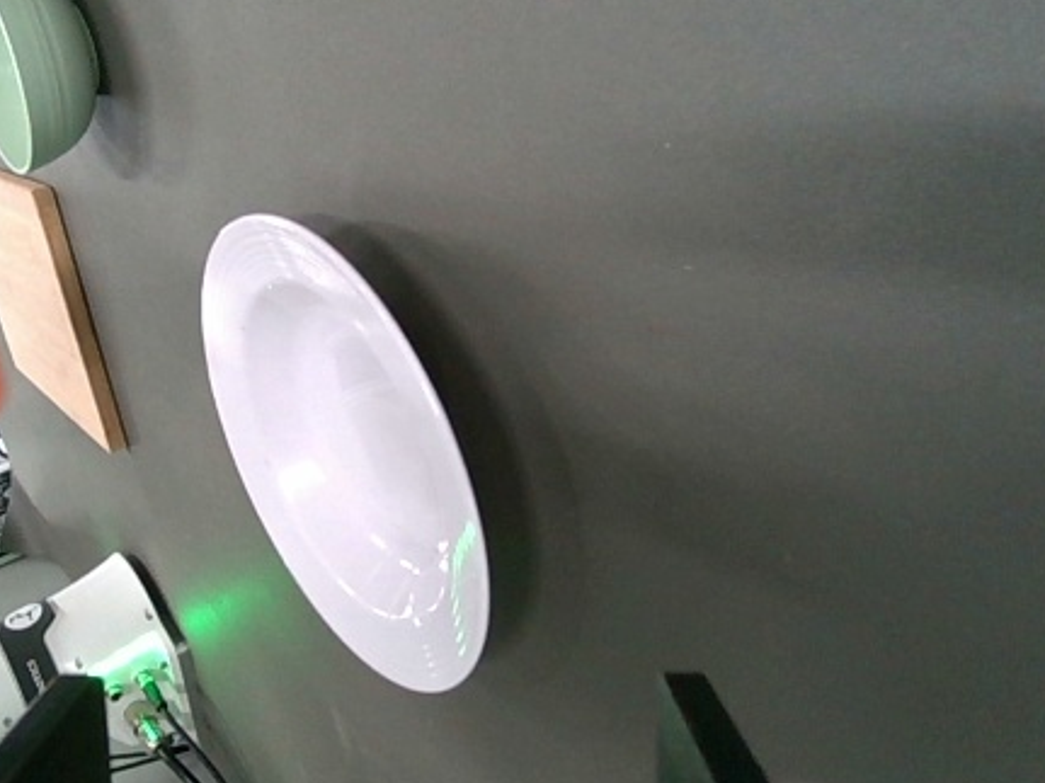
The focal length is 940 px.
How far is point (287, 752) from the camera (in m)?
0.748
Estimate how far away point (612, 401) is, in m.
0.299
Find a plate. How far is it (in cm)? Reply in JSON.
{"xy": [340, 442], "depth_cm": 45.1}
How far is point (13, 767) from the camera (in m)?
0.121
